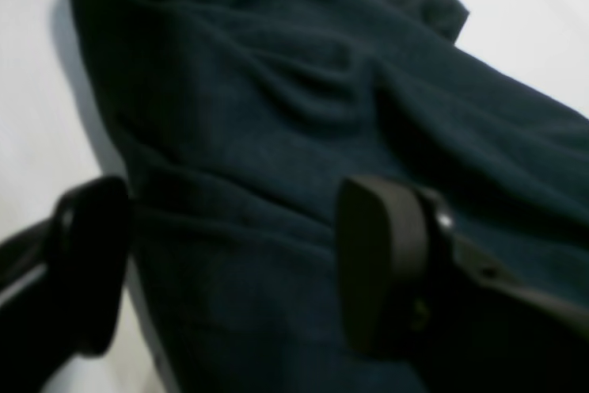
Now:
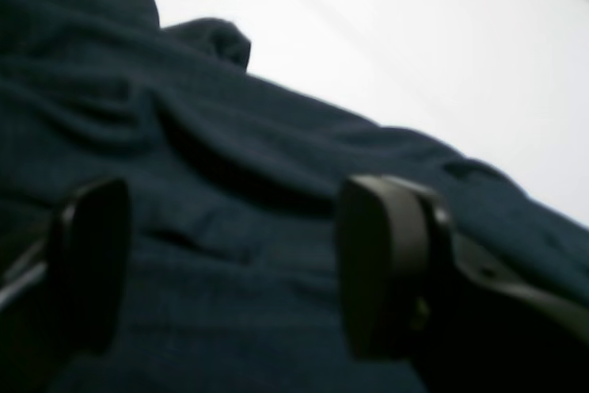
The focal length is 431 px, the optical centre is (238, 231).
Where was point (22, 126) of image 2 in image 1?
[233, 89]
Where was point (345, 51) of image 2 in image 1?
[558, 34]
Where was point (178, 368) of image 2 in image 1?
out of view
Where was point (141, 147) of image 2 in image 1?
[350, 129]
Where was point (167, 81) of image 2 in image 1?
[377, 50]
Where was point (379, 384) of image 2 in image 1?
out of view
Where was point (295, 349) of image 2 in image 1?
out of view
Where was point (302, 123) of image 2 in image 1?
[516, 117]
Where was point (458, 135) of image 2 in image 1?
out of view
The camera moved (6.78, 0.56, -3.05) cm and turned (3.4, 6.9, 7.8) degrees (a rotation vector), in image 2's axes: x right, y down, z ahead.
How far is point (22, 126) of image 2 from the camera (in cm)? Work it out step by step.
Same point in image 1: (233, 89)
Lens distortion: small
With the camera's turn undone = (233, 89) rotated by (-3.4, -6.9, -7.8) degrees = (164, 121)
Shift in x = 164 - 22 = 142 px
Pixels from centre = 164 - 238 = -74 px
Depth = (focal length * move right - pixels from centre * move ahead) / shift = (431 * 6.78 - (-74) * (-3.05)) / 142 = (2922.18 - 225.7) / 142 = 2696.48 / 142 = 19.0 cm
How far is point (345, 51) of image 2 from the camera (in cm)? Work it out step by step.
Same point in image 1: (558, 34)
Lens distortion: small
With the camera's turn undone = (558, 34) rotated by (-3.4, -6.9, -7.8) degrees = (453, 43)
Shift in x = 453 - 345 = 108 px
Pixels from centre = 453 - 238 = 215 px
Depth = (focal length * move right - pixels from centre * move ahead) / shift = (431 * 6.78 - 215 * (-3.05)) / 108 = (2922.18 - (-655.75)) / 108 = 3577.93 / 108 = 33.1 cm
